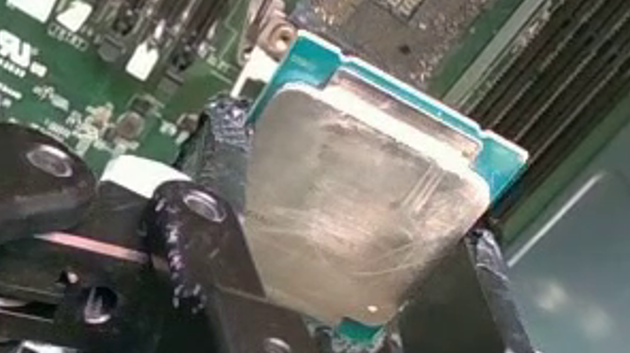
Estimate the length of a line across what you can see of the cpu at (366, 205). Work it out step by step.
Real span ≈ 4.0 cm
Opposite edges: (250, 139), (444, 249)
Span in pixels = √((444 − 250)² + (249 − 139)²) = 223 px
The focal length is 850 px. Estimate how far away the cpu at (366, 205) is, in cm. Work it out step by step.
Depth = focal length × real span ÷ span in pixels = 850 × 4.0 ÷ 223 = 15.2 cm
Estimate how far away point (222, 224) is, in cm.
11.0
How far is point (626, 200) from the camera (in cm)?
26.9
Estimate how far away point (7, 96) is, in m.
0.281
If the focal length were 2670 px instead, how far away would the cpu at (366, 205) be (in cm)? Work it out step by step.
Depth = focal length × real span ÷ span in pixels = 2670 × 4.0 ÷ 223 = 47.9 cm
